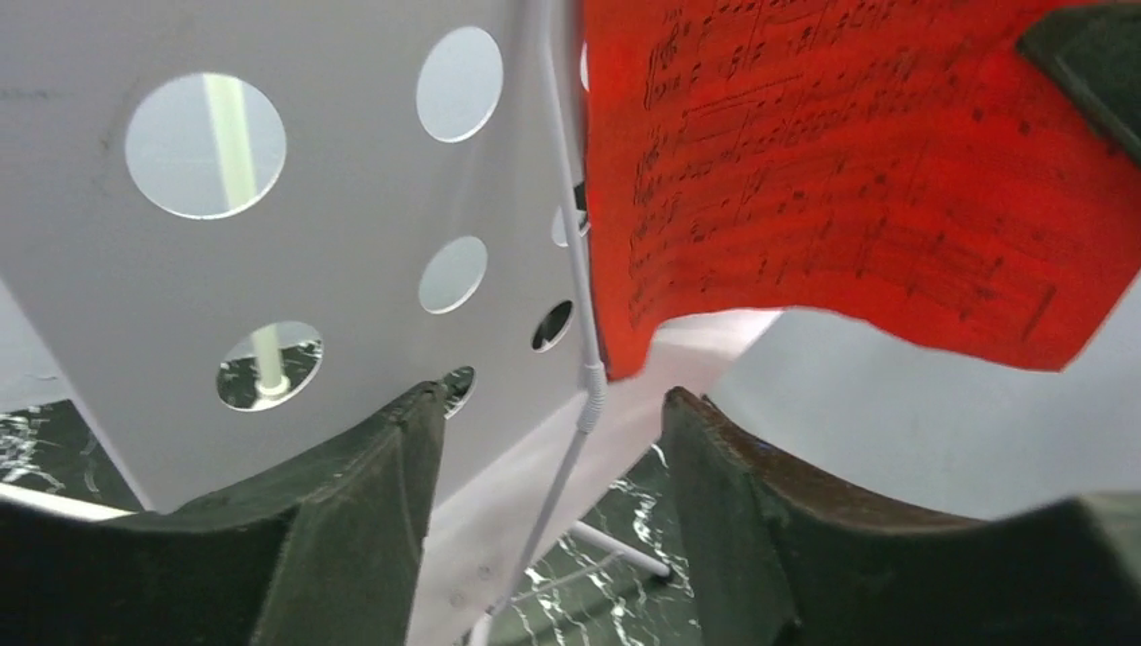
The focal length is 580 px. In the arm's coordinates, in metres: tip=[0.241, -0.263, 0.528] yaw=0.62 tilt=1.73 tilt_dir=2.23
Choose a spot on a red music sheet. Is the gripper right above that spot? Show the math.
Red music sheet: at (845, 164)
Spot straight below the gripper: (499, 541)
Gap right in the image ≈ 0.094 m
Gap up in the image ≈ 0.090 m
Image right, in the arm's axes = (cos(yaw), sin(yaw)) = (cos(0.62), sin(0.62)) = (0.814, 0.581)
Image up, in the arm's axes = (-sin(yaw), cos(yaw)) = (-0.581, 0.814)
Move = gap right × image right + gap up × image up = 0.094 × (0.814, 0.581) + 0.090 × (-0.581, 0.814) = (0.024, 0.128) m
New position = tip + move = (0.241, -0.263) + (0.024, 0.128) = (0.265, -0.135) m
Distance to move = √(0.024² + 0.128²) = 0.130 m
Lined up (within 0.02 m)? 0.130 ≥ 0.02, so no
